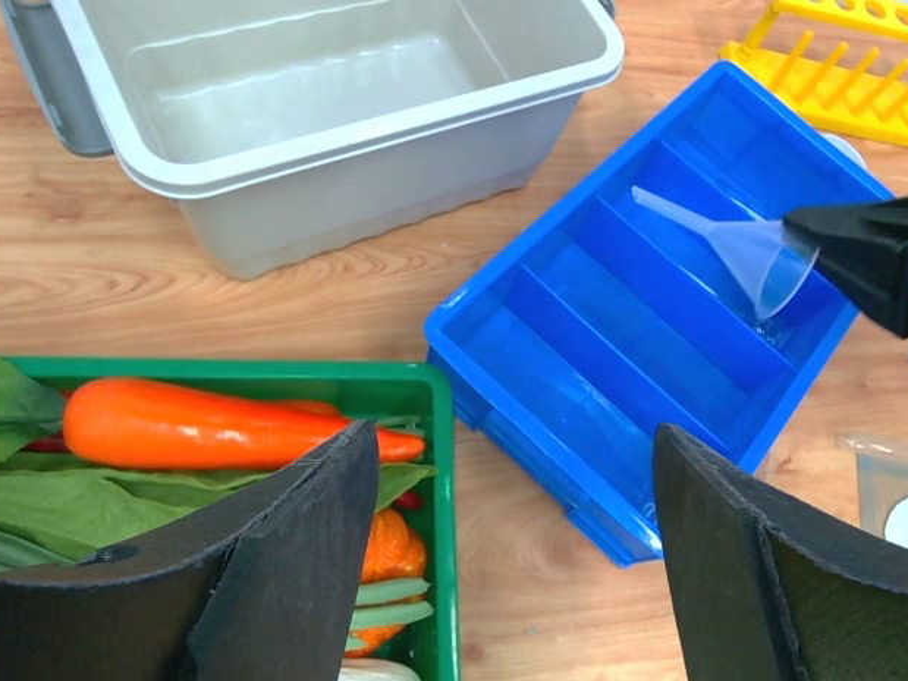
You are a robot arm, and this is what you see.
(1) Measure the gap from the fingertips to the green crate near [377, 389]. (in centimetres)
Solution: About 24 centimeters straight-line.
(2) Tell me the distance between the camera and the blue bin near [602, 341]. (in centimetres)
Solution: About 41 centimeters.
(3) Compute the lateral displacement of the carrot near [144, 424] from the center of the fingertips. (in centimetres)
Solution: My estimate is 18 centimeters to the left.
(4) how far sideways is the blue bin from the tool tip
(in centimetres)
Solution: Roughly 5 centimeters to the right.
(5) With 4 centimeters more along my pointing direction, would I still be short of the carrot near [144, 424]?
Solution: Yes
